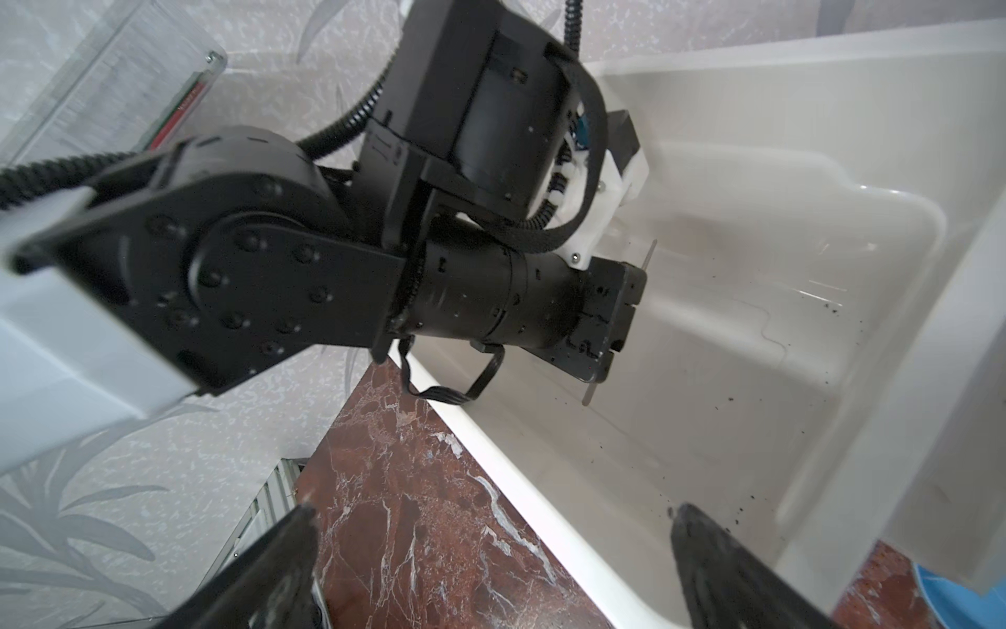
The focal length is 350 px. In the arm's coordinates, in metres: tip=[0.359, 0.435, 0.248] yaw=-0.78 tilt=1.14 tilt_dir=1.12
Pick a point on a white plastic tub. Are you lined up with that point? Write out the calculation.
White plastic tub: pixel (773, 404)
Going straight down, the gripper lands at: (579, 531)
Offset right in the picture ≈ 0.090 m
Offset up in the picture ≈ 0.076 m
Picture right, in the arm's axes = (cos(yaw), sin(yaw)) = (cos(-0.78), sin(-0.78)) = (0.711, -0.703)
Picture up, in the arm's axes = (-sin(yaw), cos(yaw)) = (0.703, 0.711)
Move = offset right * picture right + offset up * picture up = 0.090 * (0.711, -0.703) + 0.076 * (0.703, 0.711) = (0.117, -0.009) m
Goal = tip + move = (0.359, 0.435) + (0.117, -0.009) = (0.476, 0.426) m
Distance to move = sqrt(0.117^2 + (-0.009)^2) = 0.117 m
Lined up (within 0.02 m)? 0.117 >= 0.02, so no
